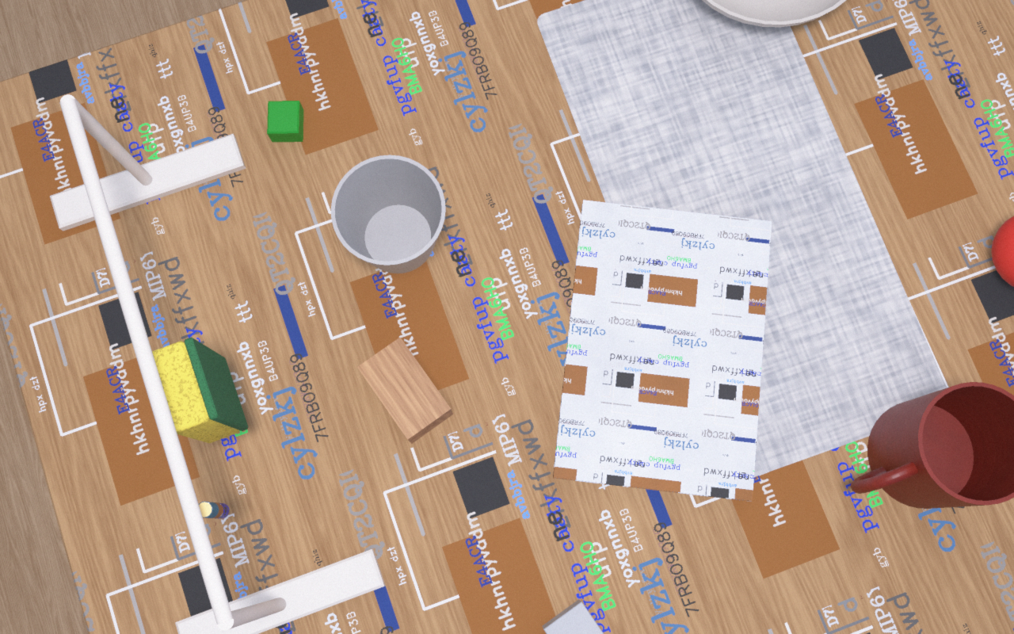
Query: Say whether the cup at pixel x=389, y=212 is located less than 15 inches from the camera that shot this. True or false?
Result: false
Query: From the block at pixel x=405, y=390, how far is the cup at pixel x=389, y=212? I need it in inches. Just the number.
Result: 6.3
Query: Pixel x=245, y=336 to pixel x=150, y=432, how far? I need it in inches. Just the number.
Result: 4.2
Query: Give me the depth of the mug at pixel x=951, y=448. I need it in inches. Just the number.
Result: 33.4
Query: Estimate the camera's range to the book at pixel x=665, y=351. I need it in inches. Just the number.
Result: 33.7
Query: What's the camera's distance to pixel x=150, y=432? I need it in inches. Just the number.
Result: 33.6
Query: Camera distance of pixel x=245, y=336? I need it in inches. Just the number.
Result: 34.2
